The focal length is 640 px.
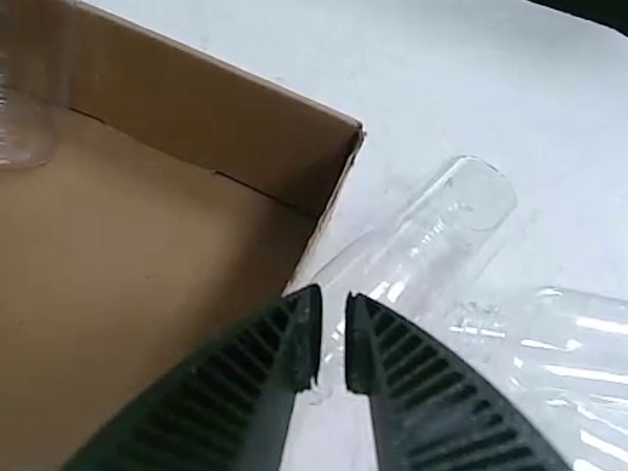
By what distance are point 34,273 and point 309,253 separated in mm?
96

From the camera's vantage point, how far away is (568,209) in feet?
0.96

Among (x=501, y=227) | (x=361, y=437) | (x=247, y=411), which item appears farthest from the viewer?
(x=501, y=227)

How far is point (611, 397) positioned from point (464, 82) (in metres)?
0.18

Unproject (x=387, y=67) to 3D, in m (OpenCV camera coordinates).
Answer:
(0.038, -0.088, 0.332)

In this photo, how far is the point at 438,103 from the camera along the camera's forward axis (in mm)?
322

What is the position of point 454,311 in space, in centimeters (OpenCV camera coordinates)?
(5.4, 2.9, 24.3)

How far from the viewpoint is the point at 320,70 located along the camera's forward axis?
0.32 m

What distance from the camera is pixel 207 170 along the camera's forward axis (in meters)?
0.26

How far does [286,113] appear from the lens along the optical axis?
224 mm

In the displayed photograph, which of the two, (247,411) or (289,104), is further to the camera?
(289,104)

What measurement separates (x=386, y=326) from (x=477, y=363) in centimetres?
11.8

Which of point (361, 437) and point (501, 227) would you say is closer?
point (361, 437)

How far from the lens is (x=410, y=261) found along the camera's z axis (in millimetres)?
254

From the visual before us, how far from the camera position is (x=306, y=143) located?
0.752 ft

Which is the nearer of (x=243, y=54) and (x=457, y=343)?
(x=457, y=343)

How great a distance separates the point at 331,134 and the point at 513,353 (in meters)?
0.10

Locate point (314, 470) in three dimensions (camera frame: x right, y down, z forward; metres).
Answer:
(0.000, 0.071, 0.197)

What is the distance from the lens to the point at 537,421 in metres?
0.22

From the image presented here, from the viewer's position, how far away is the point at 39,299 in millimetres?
213

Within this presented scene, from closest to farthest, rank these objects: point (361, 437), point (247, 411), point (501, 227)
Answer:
point (247, 411) < point (361, 437) < point (501, 227)

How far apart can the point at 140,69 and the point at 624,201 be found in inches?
8.97

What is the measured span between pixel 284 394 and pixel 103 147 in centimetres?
16.9
